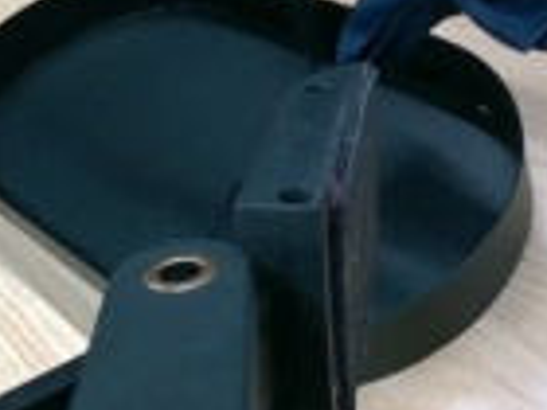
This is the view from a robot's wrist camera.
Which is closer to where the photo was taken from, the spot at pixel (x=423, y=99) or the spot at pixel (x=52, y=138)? The spot at pixel (x=423, y=99)
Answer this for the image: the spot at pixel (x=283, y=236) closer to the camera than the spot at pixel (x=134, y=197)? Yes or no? Yes
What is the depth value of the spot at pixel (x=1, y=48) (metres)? 0.453 m
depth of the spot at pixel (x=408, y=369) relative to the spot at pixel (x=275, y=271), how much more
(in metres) 0.201 m
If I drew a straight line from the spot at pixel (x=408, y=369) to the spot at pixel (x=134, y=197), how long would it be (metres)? 0.150 m
